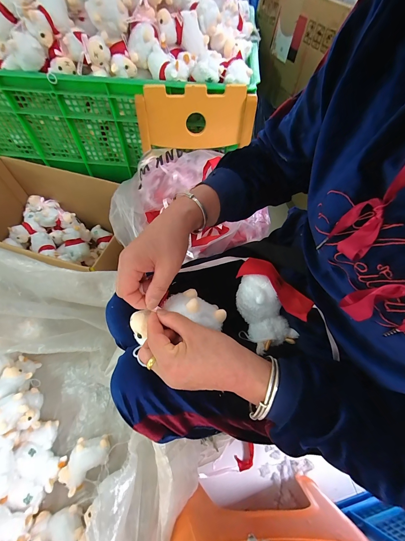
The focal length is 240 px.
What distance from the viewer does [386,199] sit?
20.5cm

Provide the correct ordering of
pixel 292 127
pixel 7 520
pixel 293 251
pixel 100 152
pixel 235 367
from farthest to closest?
1. pixel 100 152
2. pixel 7 520
3. pixel 293 251
4. pixel 292 127
5. pixel 235 367

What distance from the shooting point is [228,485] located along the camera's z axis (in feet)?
1.99

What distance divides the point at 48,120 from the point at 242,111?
1.753 feet

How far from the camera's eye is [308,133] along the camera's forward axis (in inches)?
11.91

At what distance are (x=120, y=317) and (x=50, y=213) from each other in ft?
2.27

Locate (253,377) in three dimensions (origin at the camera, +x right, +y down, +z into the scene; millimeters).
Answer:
(54, 112, 252)

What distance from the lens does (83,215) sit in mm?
900

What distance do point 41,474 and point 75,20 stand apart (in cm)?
110.2

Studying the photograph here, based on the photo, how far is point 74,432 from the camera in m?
0.65

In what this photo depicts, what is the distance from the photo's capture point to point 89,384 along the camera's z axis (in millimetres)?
712

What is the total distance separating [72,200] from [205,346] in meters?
0.81

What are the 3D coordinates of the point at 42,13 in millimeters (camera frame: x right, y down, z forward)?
(-344, -553, 519)

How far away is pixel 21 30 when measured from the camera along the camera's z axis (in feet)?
1.69

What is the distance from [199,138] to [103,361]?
629mm

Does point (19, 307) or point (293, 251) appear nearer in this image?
point (293, 251)

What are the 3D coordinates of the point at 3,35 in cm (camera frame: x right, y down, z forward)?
(-47.0, -55.4, 56.8)

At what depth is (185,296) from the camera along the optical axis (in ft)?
1.08

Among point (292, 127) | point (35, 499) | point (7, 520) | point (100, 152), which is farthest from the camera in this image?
point (100, 152)

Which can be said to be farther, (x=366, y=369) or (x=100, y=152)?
(x=100, y=152)

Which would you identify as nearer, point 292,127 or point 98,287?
point 292,127

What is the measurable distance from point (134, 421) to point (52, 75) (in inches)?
29.10

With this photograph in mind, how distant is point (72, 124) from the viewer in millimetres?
666
